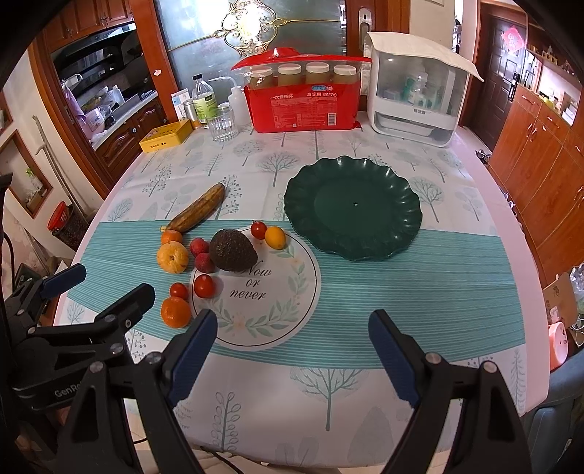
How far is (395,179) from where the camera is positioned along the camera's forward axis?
1.275 feet

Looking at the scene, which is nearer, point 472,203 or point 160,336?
point 160,336

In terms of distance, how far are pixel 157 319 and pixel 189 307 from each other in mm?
67

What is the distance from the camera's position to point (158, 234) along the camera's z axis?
395 millimetres

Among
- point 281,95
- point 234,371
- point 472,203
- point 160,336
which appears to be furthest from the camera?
point 281,95

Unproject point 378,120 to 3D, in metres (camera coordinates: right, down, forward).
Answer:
(0.232, -0.355, 0.500)

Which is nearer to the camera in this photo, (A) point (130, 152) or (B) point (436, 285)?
(B) point (436, 285)

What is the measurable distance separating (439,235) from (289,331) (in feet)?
1.00

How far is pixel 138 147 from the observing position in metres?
1.29

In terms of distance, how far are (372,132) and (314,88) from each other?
0.682ft

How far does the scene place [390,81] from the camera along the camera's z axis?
39.0 centimetres

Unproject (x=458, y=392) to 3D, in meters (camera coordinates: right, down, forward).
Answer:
(0.066, 0.056, 0.056)

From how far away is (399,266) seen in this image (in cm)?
31.6

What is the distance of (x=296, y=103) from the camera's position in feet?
1.54

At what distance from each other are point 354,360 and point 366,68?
629 millimetres

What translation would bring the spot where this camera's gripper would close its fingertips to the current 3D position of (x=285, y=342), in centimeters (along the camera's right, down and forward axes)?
(-1.0, 8.3, 14.5)

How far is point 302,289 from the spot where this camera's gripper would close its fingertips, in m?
0.18

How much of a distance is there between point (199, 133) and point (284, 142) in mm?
327

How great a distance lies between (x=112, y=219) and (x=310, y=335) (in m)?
0.56

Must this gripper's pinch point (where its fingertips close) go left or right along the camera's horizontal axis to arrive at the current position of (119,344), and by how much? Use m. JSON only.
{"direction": "left", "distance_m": 0.083}

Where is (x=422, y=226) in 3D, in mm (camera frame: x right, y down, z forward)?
(235, -44, 353)

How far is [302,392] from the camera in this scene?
23.7 centimetres

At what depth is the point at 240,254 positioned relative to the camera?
305 millimetres

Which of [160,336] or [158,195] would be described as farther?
[158,195]

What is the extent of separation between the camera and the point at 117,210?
1.511ft

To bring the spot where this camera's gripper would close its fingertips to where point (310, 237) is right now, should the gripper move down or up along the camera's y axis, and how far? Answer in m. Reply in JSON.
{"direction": "up", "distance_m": 0.056}

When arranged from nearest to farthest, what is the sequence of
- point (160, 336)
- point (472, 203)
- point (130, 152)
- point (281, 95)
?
1. point (160, 336)
2. point (472, 203)
3. point (281, 95)
4. point (130, 152)
